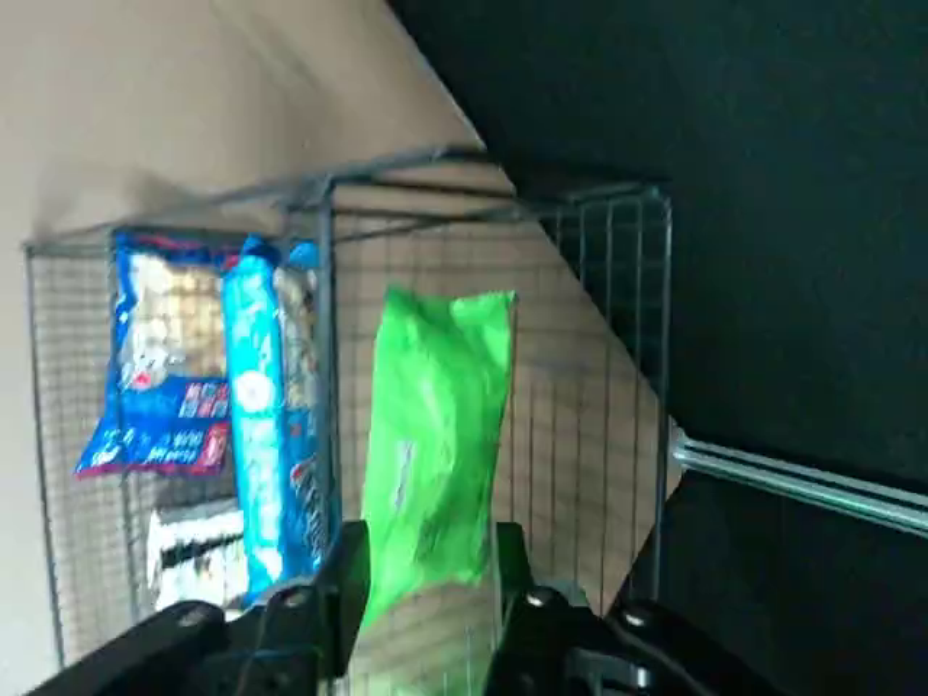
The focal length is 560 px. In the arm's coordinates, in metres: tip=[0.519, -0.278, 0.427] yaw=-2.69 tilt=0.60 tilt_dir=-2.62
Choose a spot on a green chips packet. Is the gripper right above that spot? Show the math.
Green chips packet: pixel (437, 444)
Going straight down, the gripper lands at: (362, 497)
Gap right in the picture ≈ 0.019 m
Gap up in the picture ≈ 0.021 m
Picture right, in the arm's axes = (cos(yaw), sin(yaw)) = (cos(-2.69), sin(-2.69)) = (-0.900, -0.436)
Picture up, in the arm's axes = (-sin(yaw), cos(yaw)) = (0.436, -0.900)
Move = gap right × picture right + gap up × picture up = 0.019 × (-0.900, -0.436) + 0.021 × (0.436, -0.900) = (-0.008, -0.027) m
Target = tip + move = (0.519, -0.278) + (-0.008, -0.027) = (0.511, -0.305) m
Length of the move = √((-0.008)² + (-0.027)²) = 0.028 m
Lined up (within 0.02 m)? 0.028 ≥ 0.02, so no
